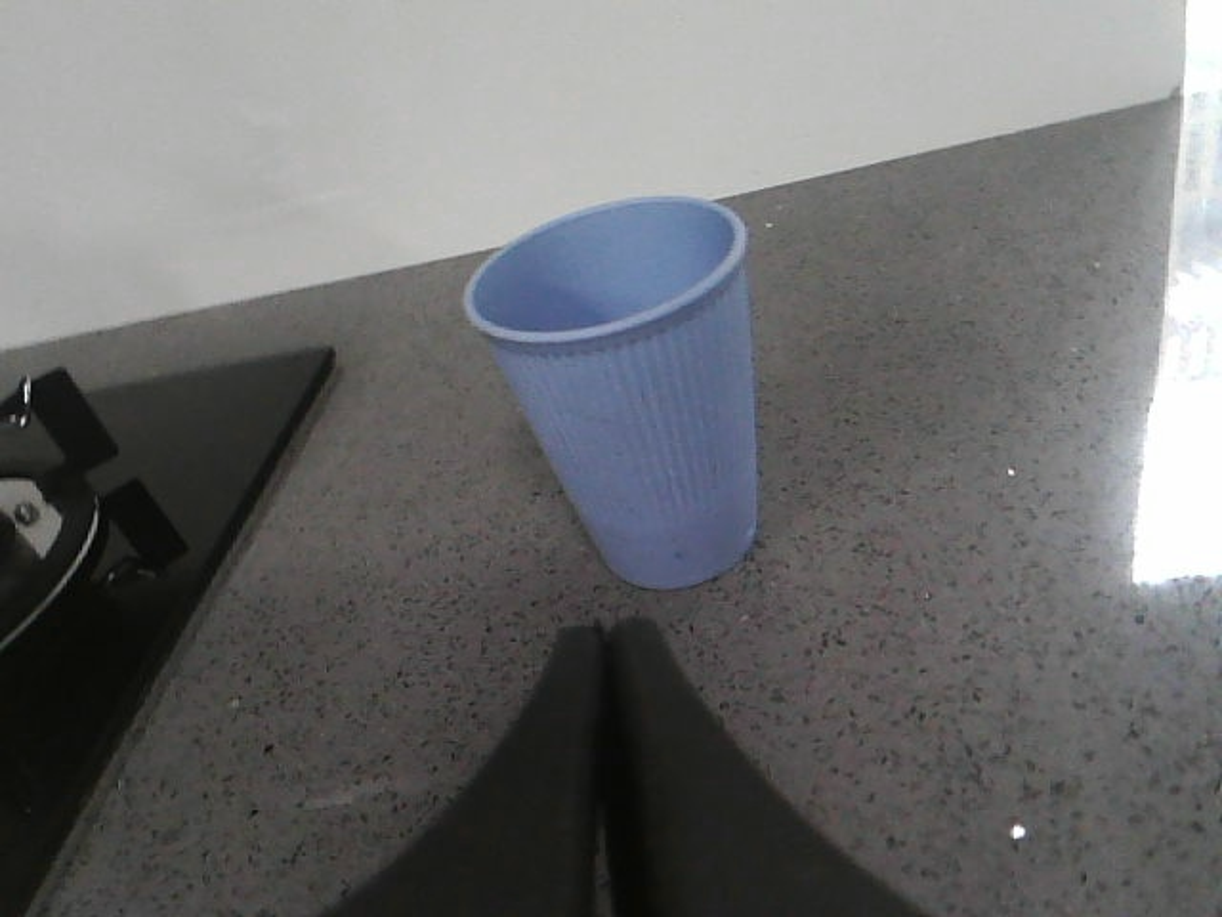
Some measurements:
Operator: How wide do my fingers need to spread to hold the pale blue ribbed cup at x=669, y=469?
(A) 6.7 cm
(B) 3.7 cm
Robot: A
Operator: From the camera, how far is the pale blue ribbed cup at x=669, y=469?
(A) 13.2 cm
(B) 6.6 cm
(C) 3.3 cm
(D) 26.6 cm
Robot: D
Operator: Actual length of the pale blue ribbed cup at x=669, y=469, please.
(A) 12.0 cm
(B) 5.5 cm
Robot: A
